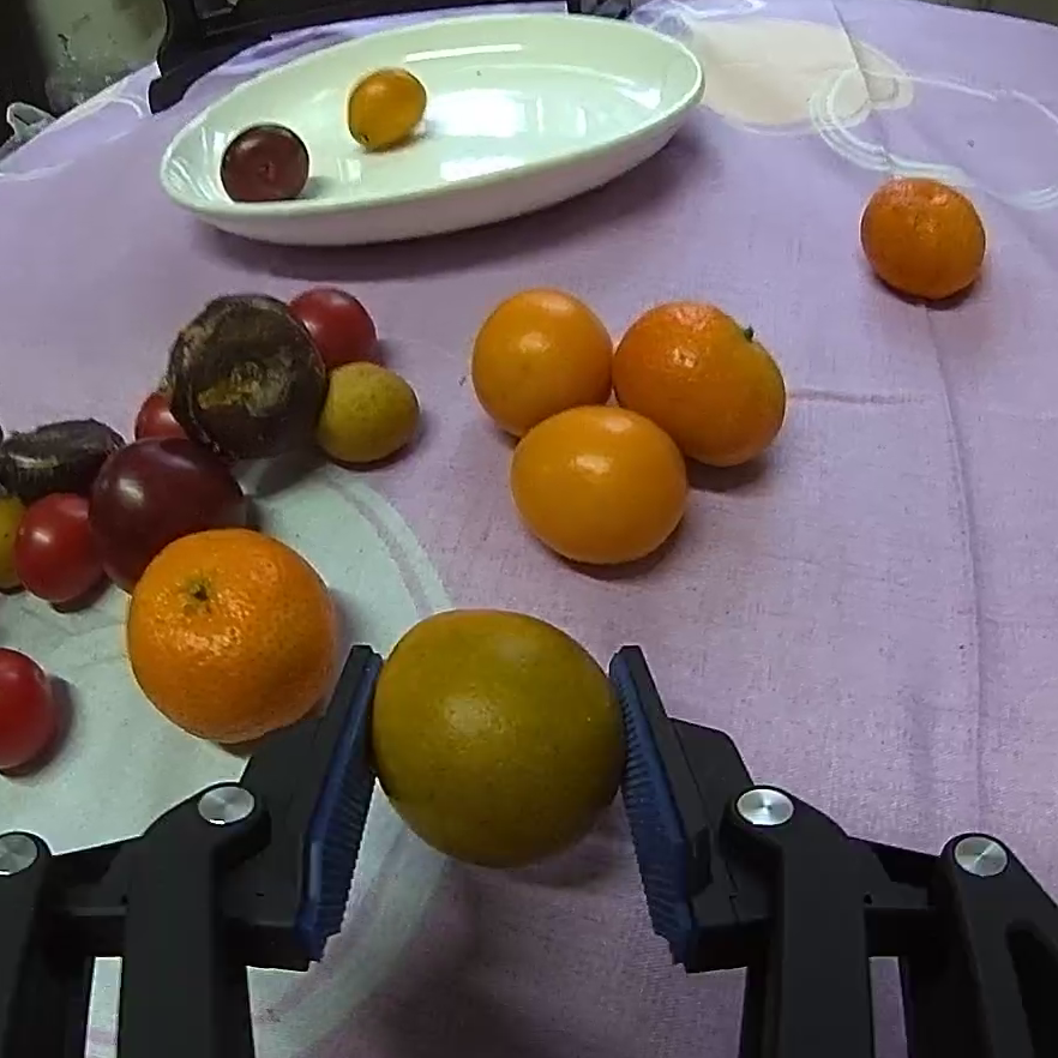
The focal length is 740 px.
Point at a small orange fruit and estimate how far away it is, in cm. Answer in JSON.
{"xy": [597, 478], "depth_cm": 15.0}
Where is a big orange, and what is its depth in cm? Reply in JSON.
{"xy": [690, 370], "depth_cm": 15.9}
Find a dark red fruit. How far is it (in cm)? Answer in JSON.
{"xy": [330, 314], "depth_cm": 20.3}
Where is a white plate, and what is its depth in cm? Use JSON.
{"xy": [543, 109], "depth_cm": 33.4}
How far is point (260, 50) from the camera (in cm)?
54.3
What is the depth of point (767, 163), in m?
0.281
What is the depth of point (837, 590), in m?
0.152
